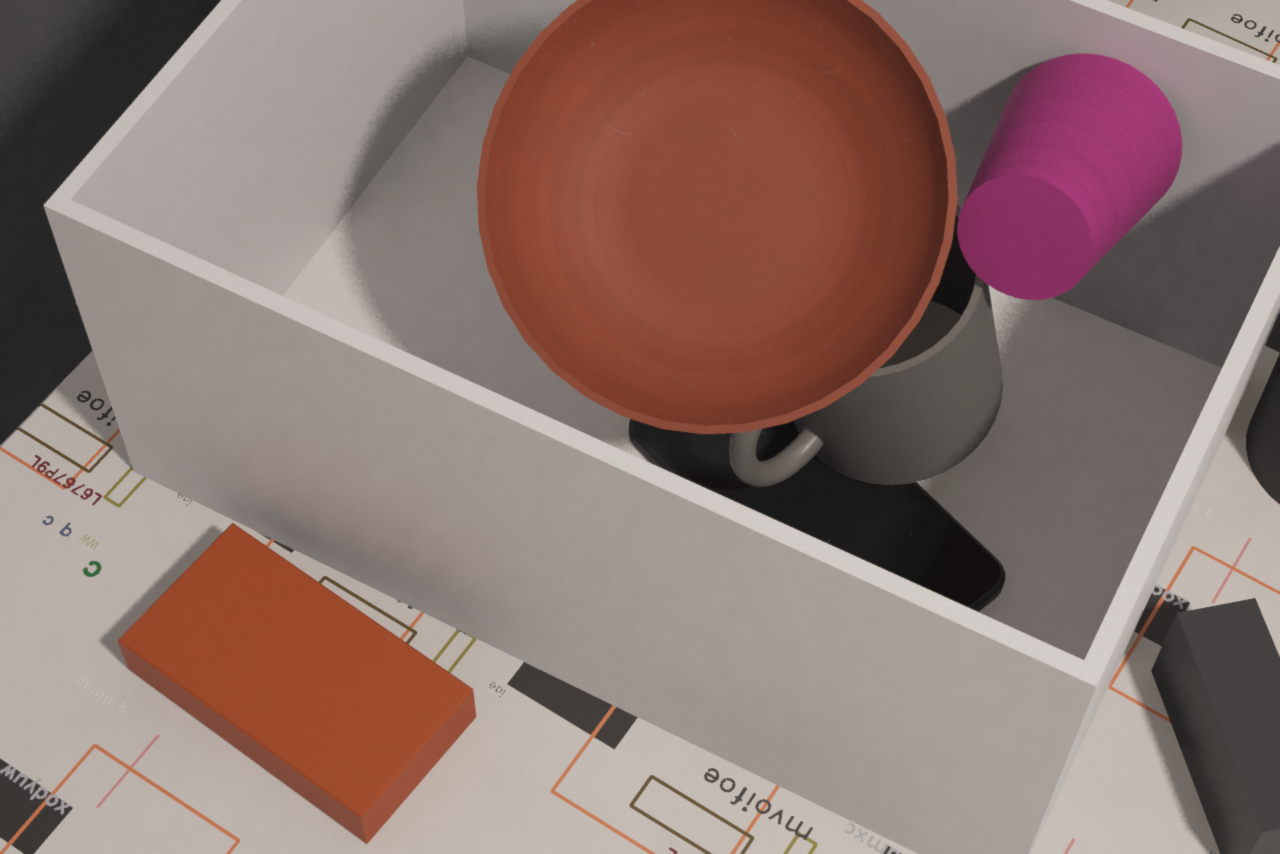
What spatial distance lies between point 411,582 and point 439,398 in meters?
0.143

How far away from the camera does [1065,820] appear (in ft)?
2.685

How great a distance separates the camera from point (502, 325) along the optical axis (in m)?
0.933

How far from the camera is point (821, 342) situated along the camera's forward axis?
2.631 ft

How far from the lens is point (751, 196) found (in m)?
0.816

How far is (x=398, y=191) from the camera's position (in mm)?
972

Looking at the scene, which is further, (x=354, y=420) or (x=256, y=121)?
(x=256, y=121)

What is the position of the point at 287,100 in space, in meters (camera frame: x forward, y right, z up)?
(0.871, -0.137, 0.127)

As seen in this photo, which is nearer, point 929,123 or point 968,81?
point 929,123

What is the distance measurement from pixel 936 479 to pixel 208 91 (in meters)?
0.321

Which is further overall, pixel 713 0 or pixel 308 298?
pixel 308 298

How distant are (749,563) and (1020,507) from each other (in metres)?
0.217

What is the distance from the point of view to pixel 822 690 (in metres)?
0.748

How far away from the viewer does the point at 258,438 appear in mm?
813

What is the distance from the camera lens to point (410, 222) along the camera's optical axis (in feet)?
3.158

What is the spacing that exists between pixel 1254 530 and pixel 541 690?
290mm

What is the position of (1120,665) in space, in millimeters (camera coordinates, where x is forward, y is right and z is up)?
(853, 183, -91)

